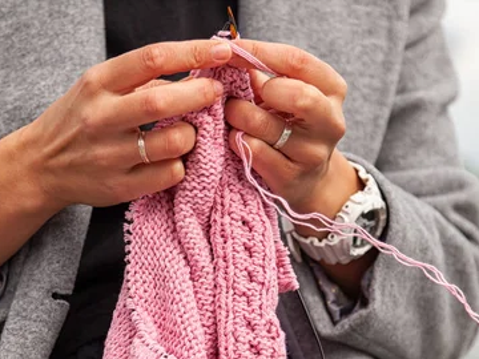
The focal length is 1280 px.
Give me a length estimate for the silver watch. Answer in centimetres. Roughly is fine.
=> 7 centimeters.
